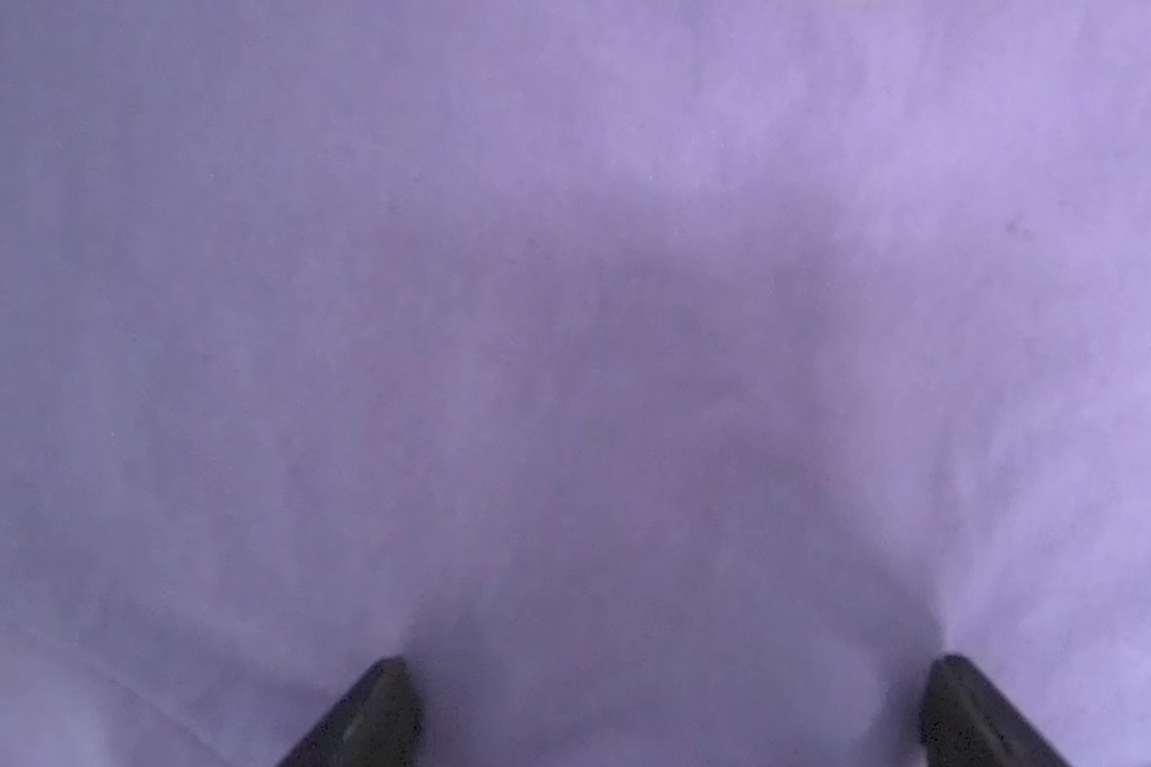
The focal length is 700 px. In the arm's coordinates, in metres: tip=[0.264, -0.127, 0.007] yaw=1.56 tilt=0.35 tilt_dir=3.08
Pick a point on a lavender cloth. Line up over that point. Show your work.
Lavender cloth: pixel (374, 209)
Spot straight below the gripper: (665, 709)
Error right in the image ≈ -0.036 m
Error up in the image ≈ 0.063 m
Image right, in the arm's axes = (cos(yaw), sin(yaw)) = (cos(1.56), sin(1.56)) = (0.011, 1.000)
Image up, in the arm's axes = (-sin(yaw), cos(yaw)) = (-1.000, 0.011)
Move = error right · image right + error up · image up = -0.036 · (0.011, 1.000) + 0.063 · (-1.000, 0.011) = (-0.063, -0.035) m
Goal = tip + move = (0.264, -0.127) + (-0.063, -0.035) = (0.201, -0.162) m
Distance to move = √((-0.063)² + (-0.035)²) = 0.072 m
Already lined up (within 0.02 m)? 0.072 ≥ 0.02, so no
